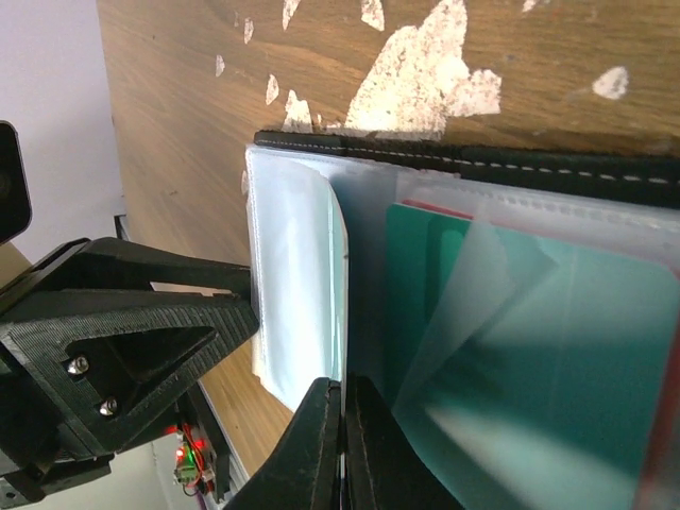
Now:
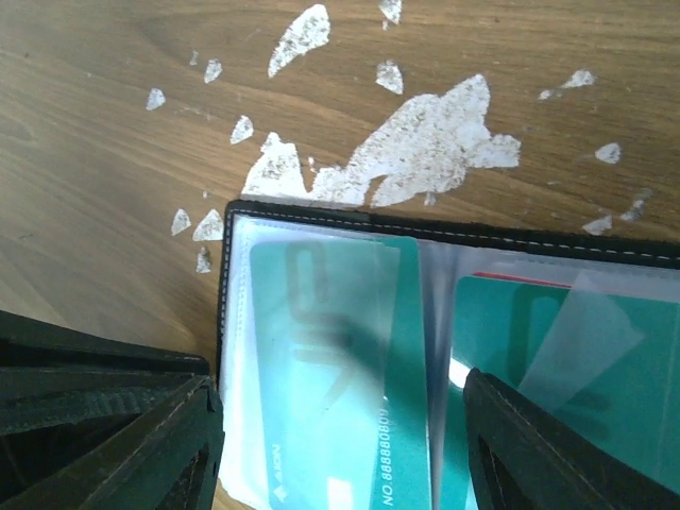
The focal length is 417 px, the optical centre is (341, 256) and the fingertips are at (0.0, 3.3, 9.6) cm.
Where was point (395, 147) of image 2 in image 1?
[382, 97]
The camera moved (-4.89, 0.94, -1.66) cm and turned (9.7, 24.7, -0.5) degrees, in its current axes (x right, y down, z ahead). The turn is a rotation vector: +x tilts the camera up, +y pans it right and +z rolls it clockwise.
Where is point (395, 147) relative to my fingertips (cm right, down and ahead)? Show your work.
In image 1: (382, 97)
Lens distortion: small
Without the rotation = (382, 97) rotated by (-9.7, -24.7, 0.5) degrees = (200, 168)
Disparity in x = 200 - 395 = -195 px
Pixels from centre = 200 - 341 = -141 px
Depth = (focal length · move right - pixels from centre · move ahead) / disparity = (417 · (-4.89) - (-141) · (-1.66)) / (-195) = (-2039.13 - 234.06) / (-195) = -2273.19 / (-195) = 11.7 cm
Right of the camera = (x - centre x) · depth / focal length = (395 - 341) · 11.7 / 417 = 1.5 cm
Down from the camera = (y - centre y) · depth / focal length = (147 - 256) · 11.7 / 417 = -3.1 cm
From the fingertips = (right, down, depth) - fingertips = (1.5, -3.1, 11.7) - (0.0, 3.3, 9.6) = (1.5, -6.4, 2.1) cm
Would closing now pinch that exact spot? no
